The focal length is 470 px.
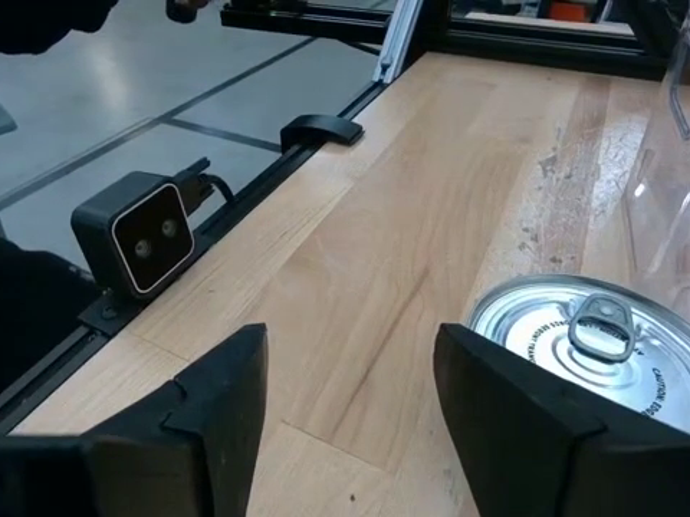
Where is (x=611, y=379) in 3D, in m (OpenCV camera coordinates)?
(0.087, 0.040, 0.161)

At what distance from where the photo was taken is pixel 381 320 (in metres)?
0.221

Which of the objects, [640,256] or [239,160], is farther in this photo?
[239,160]

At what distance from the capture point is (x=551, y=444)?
6.5 cm

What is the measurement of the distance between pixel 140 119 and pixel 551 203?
2.301 m

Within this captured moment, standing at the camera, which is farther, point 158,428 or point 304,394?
point 304,394

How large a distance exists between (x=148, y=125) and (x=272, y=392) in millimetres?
2280

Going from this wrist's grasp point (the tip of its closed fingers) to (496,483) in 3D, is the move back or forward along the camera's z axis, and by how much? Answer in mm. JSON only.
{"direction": "back", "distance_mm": 30}

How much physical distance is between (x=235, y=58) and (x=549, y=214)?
3009 millimetres

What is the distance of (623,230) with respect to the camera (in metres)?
0.282

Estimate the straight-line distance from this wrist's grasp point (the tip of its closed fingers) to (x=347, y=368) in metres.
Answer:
0.094

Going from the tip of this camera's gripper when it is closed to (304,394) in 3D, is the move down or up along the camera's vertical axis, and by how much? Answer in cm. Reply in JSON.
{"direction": "down", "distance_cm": 3.6}

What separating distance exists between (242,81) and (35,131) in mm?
1102

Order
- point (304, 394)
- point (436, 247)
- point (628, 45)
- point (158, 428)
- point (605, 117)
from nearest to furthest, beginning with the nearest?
point (158, 428), point (304, 394), point (436, 247), point (605, 117), point (628, 45)

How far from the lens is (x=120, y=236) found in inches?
7.64

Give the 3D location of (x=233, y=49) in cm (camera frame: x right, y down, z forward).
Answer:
(-74.8, -139.5, 305.9)

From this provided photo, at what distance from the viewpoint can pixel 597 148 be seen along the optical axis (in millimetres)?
360

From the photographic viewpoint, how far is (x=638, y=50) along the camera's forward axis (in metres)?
0.463

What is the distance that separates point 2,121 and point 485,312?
2.041 feet

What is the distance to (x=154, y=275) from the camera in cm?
21.7

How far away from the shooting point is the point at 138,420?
0.060 metres

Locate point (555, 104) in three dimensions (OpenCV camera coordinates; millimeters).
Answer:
(181, -134, 422)

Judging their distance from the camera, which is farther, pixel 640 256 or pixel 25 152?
pixel 25 152

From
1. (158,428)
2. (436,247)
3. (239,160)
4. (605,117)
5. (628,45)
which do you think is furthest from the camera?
(239,160)

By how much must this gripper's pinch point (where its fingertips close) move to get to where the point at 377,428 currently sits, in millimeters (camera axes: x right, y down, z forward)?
(11, 46, 69)

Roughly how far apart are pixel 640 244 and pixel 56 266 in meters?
0.612

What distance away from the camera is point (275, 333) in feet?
0.695
